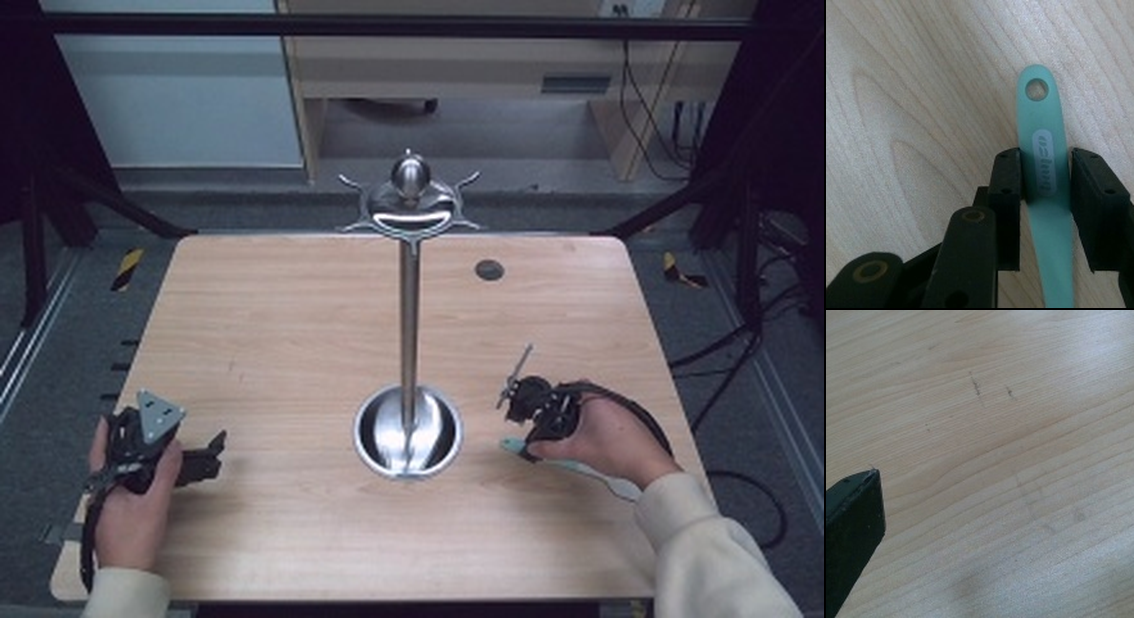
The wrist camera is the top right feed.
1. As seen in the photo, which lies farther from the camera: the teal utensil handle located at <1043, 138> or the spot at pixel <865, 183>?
the spot at pixel <865, 183>
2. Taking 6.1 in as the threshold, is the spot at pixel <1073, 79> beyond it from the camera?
no
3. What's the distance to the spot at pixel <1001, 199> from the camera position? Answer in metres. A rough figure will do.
~0.07 m
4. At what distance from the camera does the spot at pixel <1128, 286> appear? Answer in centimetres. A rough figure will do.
~6 cm
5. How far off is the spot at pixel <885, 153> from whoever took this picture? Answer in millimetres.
~116 mm
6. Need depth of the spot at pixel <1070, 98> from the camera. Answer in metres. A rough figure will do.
~0.10 m
